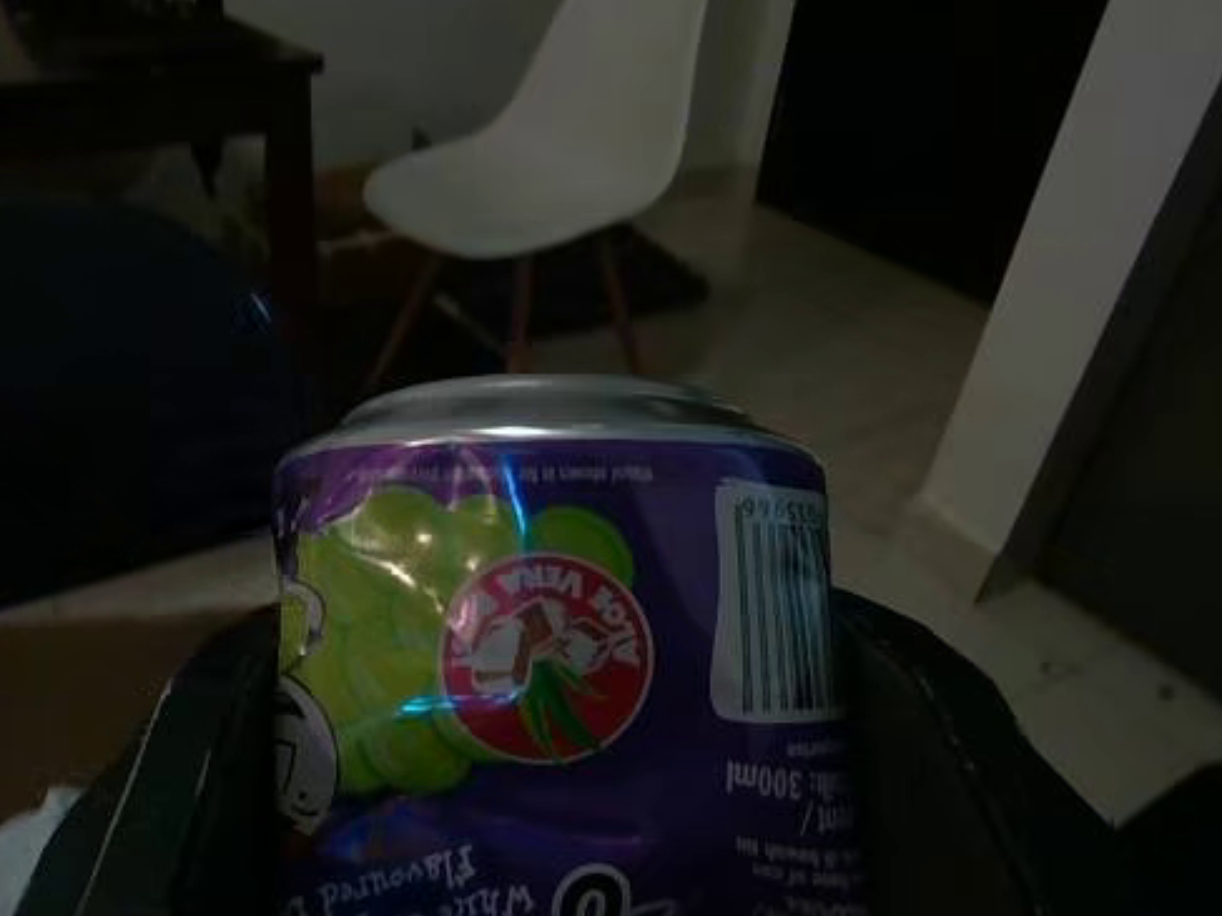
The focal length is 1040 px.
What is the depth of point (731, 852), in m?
0.081
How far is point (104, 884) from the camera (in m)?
0.067
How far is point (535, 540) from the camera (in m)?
0.082
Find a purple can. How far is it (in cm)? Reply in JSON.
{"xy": [575, 869], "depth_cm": 7.9}
